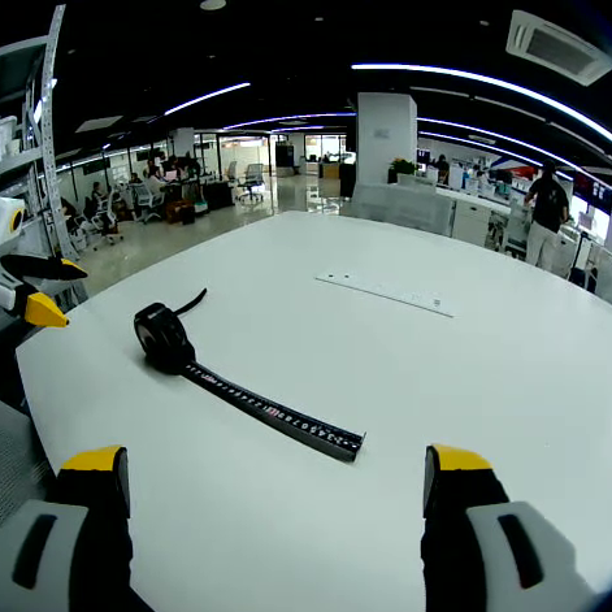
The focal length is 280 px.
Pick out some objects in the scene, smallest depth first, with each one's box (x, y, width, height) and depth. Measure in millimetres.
black tape measure: [134, 291, 230, 172], 328 mm
white ruler: [316, 272, 139, 46], 559 mm
office chair: [348, 183, 105, 53], 930 mm
white cabinet: [452, 200, 39, 47], 2463 mm
green potted plant: [389, 157, 27, 26], 2916 mm
office chair: [75, 190, 48, 61], 3691 mm
office chair: [133, 183, 31, 40], 4459 mm
office chair: [238, 164, 26, 36], 5352 mm

